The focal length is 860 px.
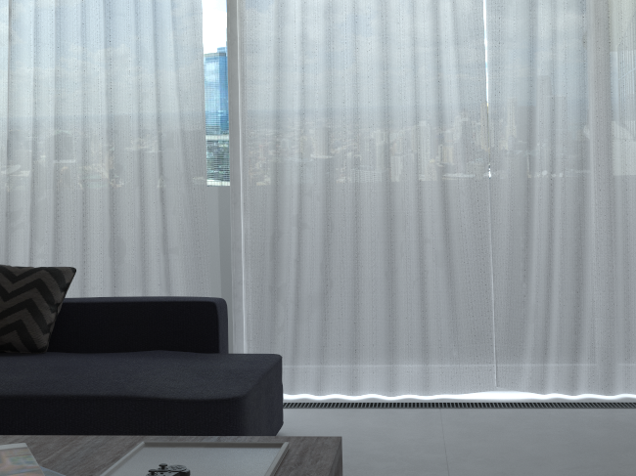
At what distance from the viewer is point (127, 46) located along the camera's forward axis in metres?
4.10

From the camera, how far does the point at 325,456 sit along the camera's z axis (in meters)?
1.66

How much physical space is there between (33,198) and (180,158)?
73 centimetres

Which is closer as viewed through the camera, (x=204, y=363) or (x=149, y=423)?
(x=149, y=423)

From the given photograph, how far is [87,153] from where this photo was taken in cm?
408

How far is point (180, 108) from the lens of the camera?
13.2 ft

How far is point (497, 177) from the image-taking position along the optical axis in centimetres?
382

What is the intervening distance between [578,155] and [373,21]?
1.10 m

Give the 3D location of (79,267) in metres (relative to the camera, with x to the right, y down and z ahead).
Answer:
(-1.13, 0.14, 4.10)

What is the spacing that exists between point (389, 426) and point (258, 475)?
189 cm

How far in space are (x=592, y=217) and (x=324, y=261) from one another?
3.94ft

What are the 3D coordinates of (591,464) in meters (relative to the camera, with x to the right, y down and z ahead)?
(0.87, 0.72, 2.77)

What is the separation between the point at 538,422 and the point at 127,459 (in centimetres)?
212

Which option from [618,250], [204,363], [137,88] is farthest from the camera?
[137,88]

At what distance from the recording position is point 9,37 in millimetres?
4062

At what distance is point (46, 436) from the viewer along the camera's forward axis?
188 centimetres

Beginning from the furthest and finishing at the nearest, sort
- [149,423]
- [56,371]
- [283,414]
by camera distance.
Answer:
[283,414], [56,371], [149,423]

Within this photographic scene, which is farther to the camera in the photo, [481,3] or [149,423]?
[481,3]

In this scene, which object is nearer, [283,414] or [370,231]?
[283,414]

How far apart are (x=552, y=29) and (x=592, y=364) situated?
1.49 metres

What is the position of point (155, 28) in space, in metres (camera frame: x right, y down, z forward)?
(-0.76, -0.97, 3.99)

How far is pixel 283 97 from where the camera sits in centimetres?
389

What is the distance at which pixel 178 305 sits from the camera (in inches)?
133
